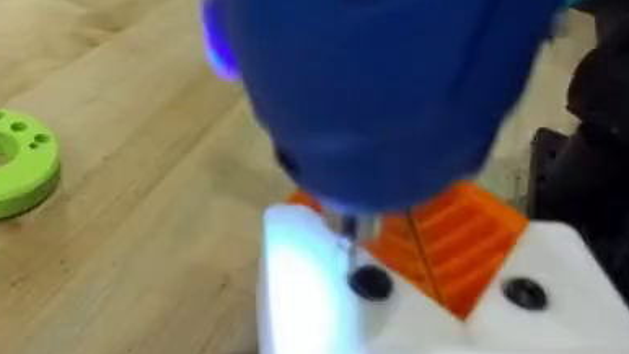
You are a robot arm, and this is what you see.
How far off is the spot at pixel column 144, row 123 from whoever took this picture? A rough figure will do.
Roughly 0.44m.

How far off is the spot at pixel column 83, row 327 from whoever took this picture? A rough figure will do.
Roughly 0.30m.

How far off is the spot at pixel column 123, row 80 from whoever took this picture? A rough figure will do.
Roughly 0.47m.

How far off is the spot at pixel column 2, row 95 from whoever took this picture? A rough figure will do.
Roughly 0.42m.

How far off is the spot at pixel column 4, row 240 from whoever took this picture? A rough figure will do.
Roughly 0.33m.

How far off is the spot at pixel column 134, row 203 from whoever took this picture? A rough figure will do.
Roughly 0.38m.

